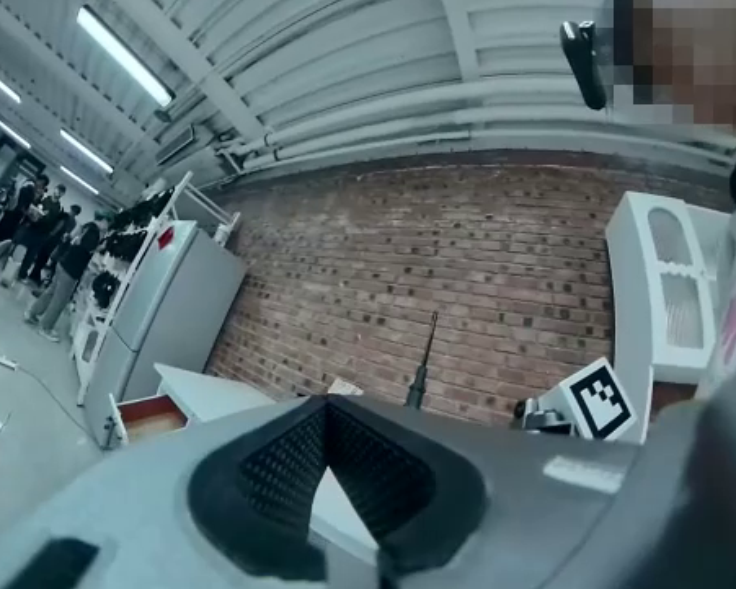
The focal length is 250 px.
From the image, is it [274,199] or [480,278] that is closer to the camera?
[480,278]

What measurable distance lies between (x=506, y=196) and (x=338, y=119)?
3.915 feet

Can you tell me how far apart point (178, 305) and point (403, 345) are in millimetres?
1299

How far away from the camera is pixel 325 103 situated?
1694mm

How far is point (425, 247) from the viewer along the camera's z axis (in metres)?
1.325

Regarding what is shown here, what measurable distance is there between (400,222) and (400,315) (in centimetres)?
57.2

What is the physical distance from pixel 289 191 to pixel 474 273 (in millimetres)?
1661

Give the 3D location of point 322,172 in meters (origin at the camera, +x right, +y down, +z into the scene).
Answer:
(-0.366, -1.054, 1.921)

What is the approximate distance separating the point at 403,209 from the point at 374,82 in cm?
105.1

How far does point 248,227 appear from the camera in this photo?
1.992 meters

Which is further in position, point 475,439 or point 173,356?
point 173,356

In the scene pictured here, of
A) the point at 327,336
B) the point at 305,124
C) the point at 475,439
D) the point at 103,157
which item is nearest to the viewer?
the point at 475,439

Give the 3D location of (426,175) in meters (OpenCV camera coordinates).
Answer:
(0.407, -0.773, 1.519)

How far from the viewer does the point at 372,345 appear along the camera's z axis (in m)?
1.214

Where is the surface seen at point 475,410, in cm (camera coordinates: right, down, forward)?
(45.0, 47.2, 95.6)

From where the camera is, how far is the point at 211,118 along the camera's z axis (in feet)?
6.338

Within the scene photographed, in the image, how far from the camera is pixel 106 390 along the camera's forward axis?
899 millimetres

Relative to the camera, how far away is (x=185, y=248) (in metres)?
1.168

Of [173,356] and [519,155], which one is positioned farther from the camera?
[519,155]

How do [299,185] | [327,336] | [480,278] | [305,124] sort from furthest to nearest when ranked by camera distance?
[299,185], [305,124], [327,336], [480,278]

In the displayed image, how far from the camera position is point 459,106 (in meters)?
1.387

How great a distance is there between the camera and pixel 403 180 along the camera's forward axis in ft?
5.141

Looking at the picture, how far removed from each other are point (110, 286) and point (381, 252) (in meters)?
2.033
